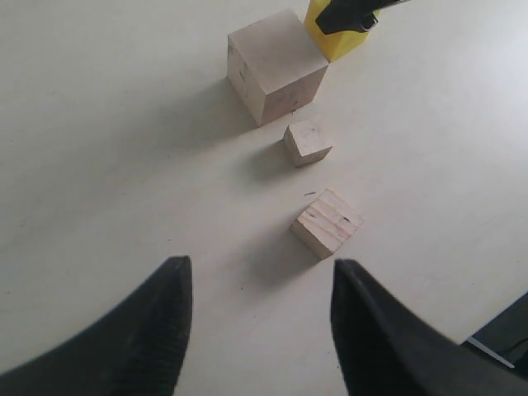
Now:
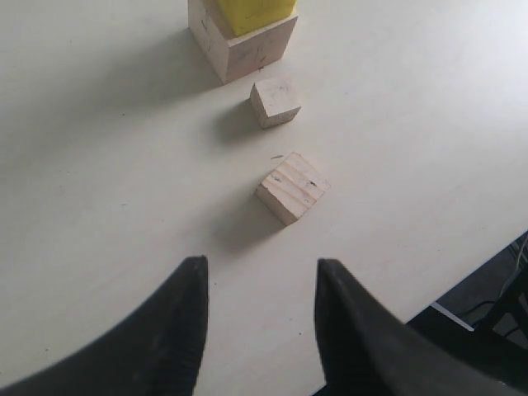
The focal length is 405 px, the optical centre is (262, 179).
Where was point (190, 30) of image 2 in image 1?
[228, 79]
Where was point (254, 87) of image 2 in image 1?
[288, 129]
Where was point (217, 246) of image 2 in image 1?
[255, 280]
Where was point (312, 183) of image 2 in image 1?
[345, 219]
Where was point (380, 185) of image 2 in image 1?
[412, 220]
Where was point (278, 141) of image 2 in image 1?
[311, 178]
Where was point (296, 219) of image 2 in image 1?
[331, 253]
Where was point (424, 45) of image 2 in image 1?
[449, 85]
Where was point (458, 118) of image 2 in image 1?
[487, 154]
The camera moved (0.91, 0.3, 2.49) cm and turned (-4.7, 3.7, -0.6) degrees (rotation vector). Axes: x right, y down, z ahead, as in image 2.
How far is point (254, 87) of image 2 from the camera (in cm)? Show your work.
Same point in image 1: (288, 129)
Lens distortion: small
Without the rotation = (288, 129) rotated by (4.7, -3.7, 0.6) degrees = (263, 95)
Parallax in x = 263 − 254 = 9 px, too small to triangulate
Depth ≈ 41.8 cm
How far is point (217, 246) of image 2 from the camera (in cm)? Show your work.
Same point in image 1: (255, 280)
Lens distortion: small
Without the rotation = (255, 280) rotated by (4.7, -3.7, 0.6) degrees = (228, 245)
Parallax in x = 228 − 217 = 11 px
Pixels from centre = 228 − 262 = -34 px
Depth = (focal length × move right − pixels from centre × move ahead) ÷ parallax = (405 × 0.91 − (-34) × 2.49) ÷ 11 = (368.55 − (-84.66)) ÷ 11 = 453.21 ÷ 11 = 41.2 cm
